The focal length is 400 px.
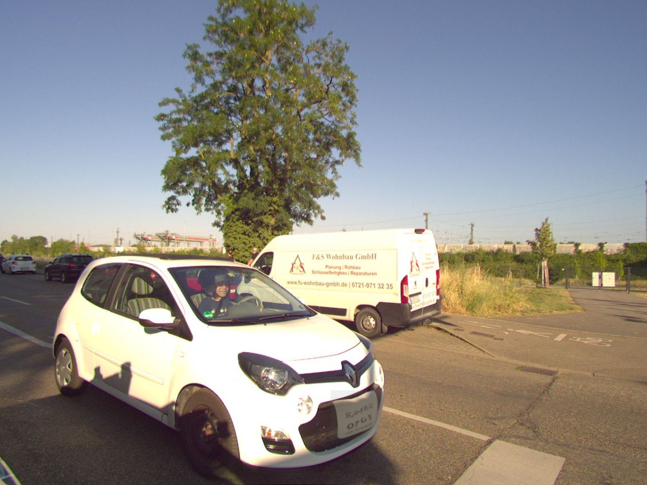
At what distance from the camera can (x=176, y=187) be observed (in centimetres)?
2203

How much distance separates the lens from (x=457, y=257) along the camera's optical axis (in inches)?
563

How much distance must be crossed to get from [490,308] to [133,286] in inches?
487

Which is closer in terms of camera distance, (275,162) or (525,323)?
(525,323)

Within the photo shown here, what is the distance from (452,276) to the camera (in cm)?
1433

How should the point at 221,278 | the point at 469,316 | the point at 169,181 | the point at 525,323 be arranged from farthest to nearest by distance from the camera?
the point at 169,181 → the point at 469,316 → the point at 525,323 → the point at 221,278

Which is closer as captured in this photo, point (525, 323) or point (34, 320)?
point (34, 320)

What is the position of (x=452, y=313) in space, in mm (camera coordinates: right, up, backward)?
(3953, -2102, -12764)

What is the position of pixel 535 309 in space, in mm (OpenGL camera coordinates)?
(7410, -2287, -14777)

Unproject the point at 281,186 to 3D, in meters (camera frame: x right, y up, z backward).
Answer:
(-2.31, 2.97, -21.89)

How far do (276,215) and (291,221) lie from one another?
1.30 meters

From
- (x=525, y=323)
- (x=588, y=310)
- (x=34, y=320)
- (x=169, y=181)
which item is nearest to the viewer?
(x=34, y=320)

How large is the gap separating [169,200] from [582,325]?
61.9ft

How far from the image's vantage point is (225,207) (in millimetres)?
22256

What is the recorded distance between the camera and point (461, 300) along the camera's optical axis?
42.9ft

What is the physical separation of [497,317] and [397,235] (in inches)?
210

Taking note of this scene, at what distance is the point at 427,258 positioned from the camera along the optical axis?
9.77m

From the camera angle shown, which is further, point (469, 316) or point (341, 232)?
point (469, 316)

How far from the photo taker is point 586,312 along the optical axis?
48.2 ft

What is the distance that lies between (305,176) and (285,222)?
2.66m

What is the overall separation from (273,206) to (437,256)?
12199mm

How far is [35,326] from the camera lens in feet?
25.7

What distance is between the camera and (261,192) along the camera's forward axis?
20.7m
